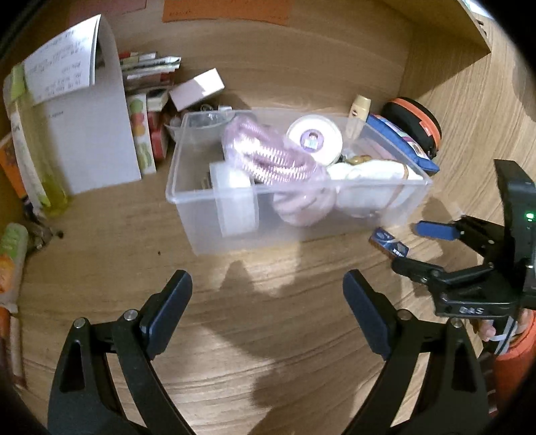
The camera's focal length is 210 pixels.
**Question:** Please work out how wide the tape roll at pixel (x=237, y=207) is.
**Answer:** It measures about 2.5 centimeters.

**Question:** Longest side of the tape roll at pixel (x=237, y=207) — how long?
**Answer:** I'd put the tape roll at pixel (x=237, y=207) at 5.4 centimeters.

